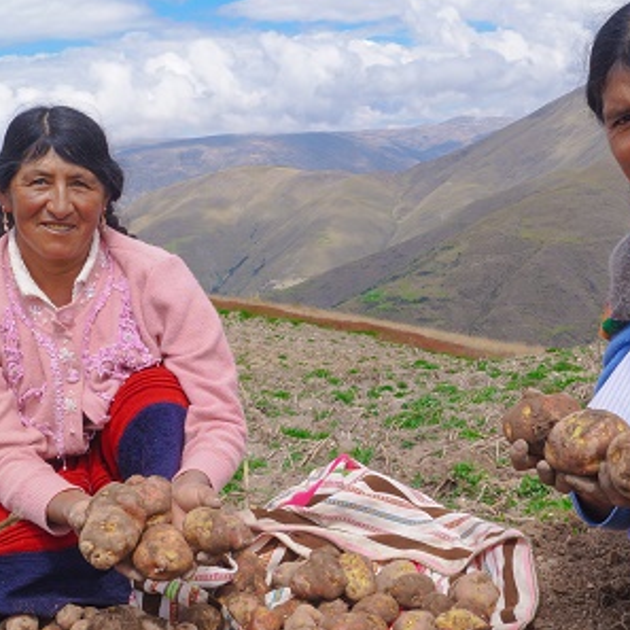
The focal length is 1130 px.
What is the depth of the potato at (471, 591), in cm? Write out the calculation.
Opposite edges: (452, 583), (498, 602)
Actual size ≈ 6.9 cm
Size in the image = √((498 − 452)² + (602 − 583)²) = 50 px
Depth = focal length × actual size ÷ size in the image = 1130 × 6.9 ÷ 50 = 155.9 cm
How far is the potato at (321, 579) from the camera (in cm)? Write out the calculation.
Opposite edges: (290, 579), (346, 579)
Actual size ≈ 7.8 cm
Size in the image = 346 − 290 = 56 px
Depth = focal length × actual size ÷ size in the image = 1130 × 7.8 ÷ 56 = 157.4 cm
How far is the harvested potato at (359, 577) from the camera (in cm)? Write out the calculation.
Opposite edges: (349, 552), (357, 601)
Actual size ≈ 6.9 cm
Size in the image = √((357 − 349)² + (601 − 552)²) = 50 px
Depth = focal length × actual size ÷ size in the image = 1130 × 6.9 ÷ 50 = 155.9 cm
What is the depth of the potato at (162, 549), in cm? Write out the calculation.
Opposite edges: (130, 558), (195, 558)
Actual size ≈ 8.1 cm
Size in the image = 195 − 130 = 65 px
Depth = focal length × actual size ÷ size in the image = 1130 × 8.1 ÷ 65 = 140.8 cm
